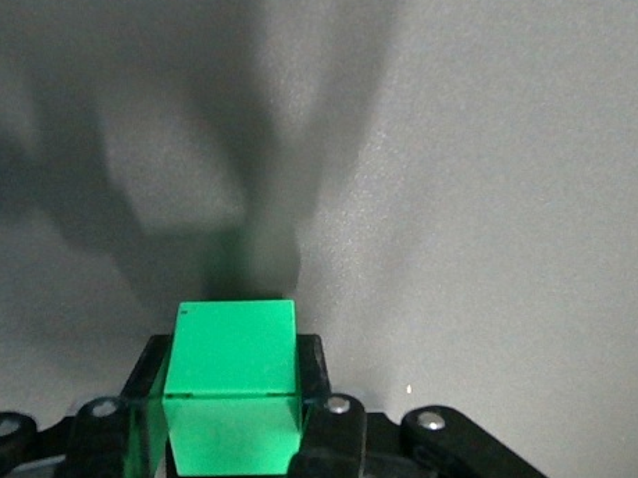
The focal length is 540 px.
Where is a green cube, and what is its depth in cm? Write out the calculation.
Location: (232, 381)
Edges: (230, 302), (234, 474)
Apparent size = √((234 − 230)² + (474 − 302)²) = 172 px
Actual size ≈ 4.5 cm
Depth = focal length × actual size / apparent size = 540 × 4.5 / 172 = 14.1 cm
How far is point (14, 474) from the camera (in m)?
0.104
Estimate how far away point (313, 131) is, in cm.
14.2
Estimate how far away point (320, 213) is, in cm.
15.7
